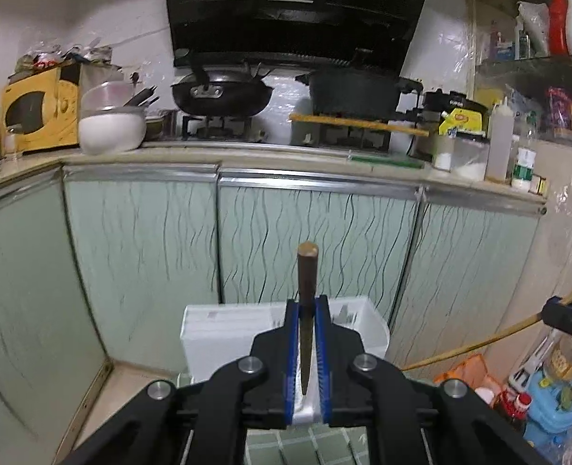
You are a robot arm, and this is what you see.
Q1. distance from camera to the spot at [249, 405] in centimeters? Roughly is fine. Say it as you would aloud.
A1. six centimetres

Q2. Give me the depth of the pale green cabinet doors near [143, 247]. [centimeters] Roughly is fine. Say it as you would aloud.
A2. sixty-six centimetres

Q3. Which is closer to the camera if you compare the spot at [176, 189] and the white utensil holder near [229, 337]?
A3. the white utensil holder near [229, 337]

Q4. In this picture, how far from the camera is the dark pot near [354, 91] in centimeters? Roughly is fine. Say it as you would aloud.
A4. seventy-three centimetres

